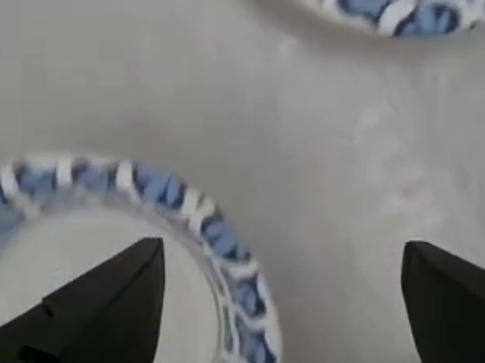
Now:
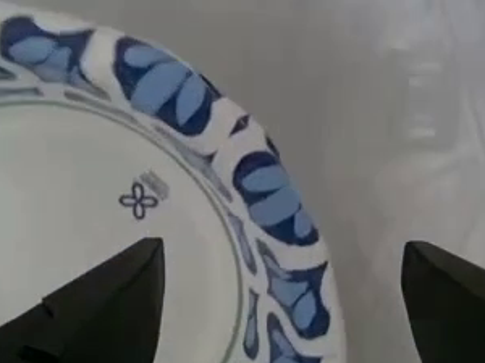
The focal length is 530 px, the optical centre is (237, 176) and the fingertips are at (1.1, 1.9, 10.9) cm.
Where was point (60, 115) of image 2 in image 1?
[96, 215]
